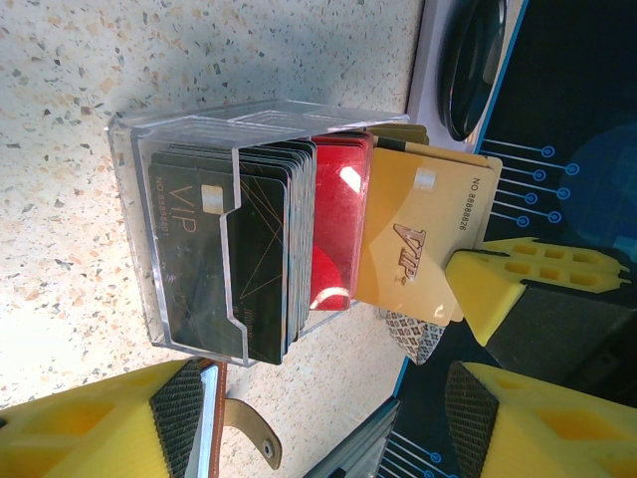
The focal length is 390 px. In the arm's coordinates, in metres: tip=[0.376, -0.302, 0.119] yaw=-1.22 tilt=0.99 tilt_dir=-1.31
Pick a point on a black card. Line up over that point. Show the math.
Black card: at (194, 249)
Where the gripper would land: (88, 248)
Error right in the picture ≈ 0.024 m
Error up in the picture ≈ -0.002 m
Picture right, in the arm's axes = (cos(yaw), sin(yaw)) = (cos(-1.22), sin(-1.22)) = (0.344, -0.939)
Picture up, in the arm's axes = (-sin(yaw), cos(yaw)) = (0.939, 0.344)
Move = error right · picture right + error up · picture up = 0.024 · (0.344, -0.939) + (-0.002) · (0.939, 0.344) = (0.006, -0.023) m
New position = tip + move = (0.376, -0.302) + (0.006, -0.023) = (0.382, -0.325) m
Length of the move = √(0.006² + (-0.023)²) = 0.024 m
Already lined up (within 0.02 m)? 0.024 ≥ 0.02, so no
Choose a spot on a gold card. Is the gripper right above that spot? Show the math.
Gold card: at (413, 239)
Where the gripper would land: (88, 248)
Error right in the picture ≈ 0.105 m
Error up in the picture ≈ -0.020 m (measured parallel to the ground, though from here the point appears above the landing spot)
Picture right, in the arm's axes = (cos(yaw), sin(yaw)) = (cos(-1.22), sin(-1.22)) = (0.344, -0.939)
Picture up, in the arm's axes = (-sin(yaw), cos(yaw)) = (0.939, 0.344)
Move = error right · picture right + error up · picture up = 0.105 · (0.344, -0.939) + (-0.020) · (0.939, 0.344) = (0.017, -0.105) m
New position = tip + move = (0.376, -0.302) + (0.017, -0.105) = (0.393, -0.407) m
Length of the move = √(0.017² + (-0.105)²) = 0.106 m
Lined up (within 0.02 m)? 0.106 ≥ 0.02, so no
